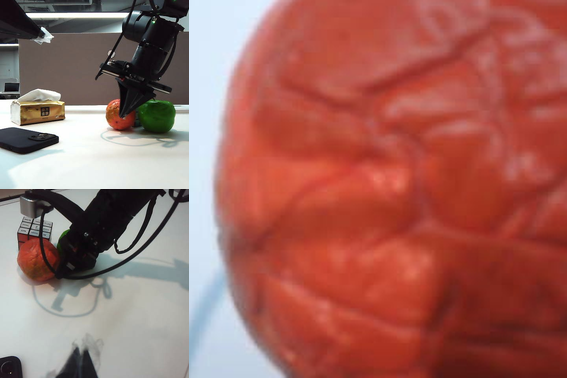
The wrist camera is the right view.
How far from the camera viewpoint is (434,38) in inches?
2.77

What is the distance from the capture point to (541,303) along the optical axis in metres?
0.067

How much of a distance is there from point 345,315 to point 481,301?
15 mm

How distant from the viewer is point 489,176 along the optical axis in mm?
67

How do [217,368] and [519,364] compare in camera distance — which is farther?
[217,368]

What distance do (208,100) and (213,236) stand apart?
29 millimetres

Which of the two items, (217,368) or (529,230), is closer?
(529,230)

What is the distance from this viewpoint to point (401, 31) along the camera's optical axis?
0.072 m

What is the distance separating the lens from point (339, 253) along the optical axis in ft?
0.233

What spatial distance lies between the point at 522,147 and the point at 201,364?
0.345 feet

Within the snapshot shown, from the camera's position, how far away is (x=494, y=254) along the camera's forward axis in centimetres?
6.7

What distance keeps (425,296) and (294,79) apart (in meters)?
0.029

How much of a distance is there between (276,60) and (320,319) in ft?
0.102

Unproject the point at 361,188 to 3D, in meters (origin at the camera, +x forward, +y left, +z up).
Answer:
(0.070, 0.002, 0.000)

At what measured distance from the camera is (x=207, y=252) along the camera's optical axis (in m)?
0.144

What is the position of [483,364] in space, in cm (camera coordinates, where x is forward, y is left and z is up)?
(7.0, -1.1, -1.9)

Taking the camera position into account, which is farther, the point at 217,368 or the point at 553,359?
the point at 217,368

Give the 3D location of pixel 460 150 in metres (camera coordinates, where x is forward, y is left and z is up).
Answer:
(0.067, -0.008, 0.004)

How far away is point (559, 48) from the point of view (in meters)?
0.068

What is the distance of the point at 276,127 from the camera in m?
0.077
